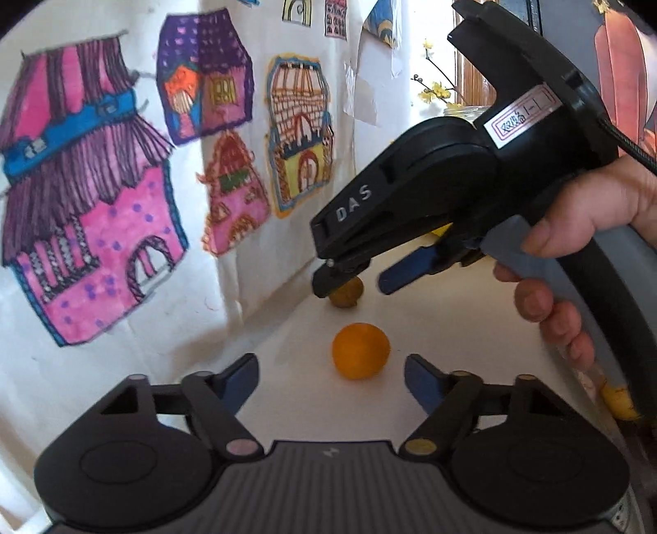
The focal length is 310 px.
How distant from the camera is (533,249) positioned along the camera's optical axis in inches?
4.01

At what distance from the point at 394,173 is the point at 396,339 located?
0.13 meters

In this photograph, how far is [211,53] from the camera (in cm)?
10.0

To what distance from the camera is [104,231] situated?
8.8cm

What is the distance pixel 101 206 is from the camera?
0.276 ft

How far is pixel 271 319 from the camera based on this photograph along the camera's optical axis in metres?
0.21

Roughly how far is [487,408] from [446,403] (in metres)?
0.02

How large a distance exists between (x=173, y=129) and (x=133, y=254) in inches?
2.09

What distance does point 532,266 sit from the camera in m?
0.11

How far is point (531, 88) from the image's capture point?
80mm

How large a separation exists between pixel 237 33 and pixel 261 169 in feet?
0.26

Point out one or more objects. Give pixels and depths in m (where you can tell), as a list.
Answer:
- yellow fruit (616,401)
- small orange (360,350): 0.166 m
- small brown round fruit (348,293)

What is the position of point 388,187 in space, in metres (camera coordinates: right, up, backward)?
(0.021, 0.036, -0.107)

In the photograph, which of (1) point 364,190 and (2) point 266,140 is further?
(2) point 266,140

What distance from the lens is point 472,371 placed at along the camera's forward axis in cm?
17.5

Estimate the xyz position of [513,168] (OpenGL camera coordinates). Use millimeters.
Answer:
(70, 45, -96)

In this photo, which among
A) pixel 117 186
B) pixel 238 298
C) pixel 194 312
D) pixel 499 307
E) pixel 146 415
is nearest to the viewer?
pixel 146 415

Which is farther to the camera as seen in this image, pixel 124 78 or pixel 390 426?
pixel 390 426
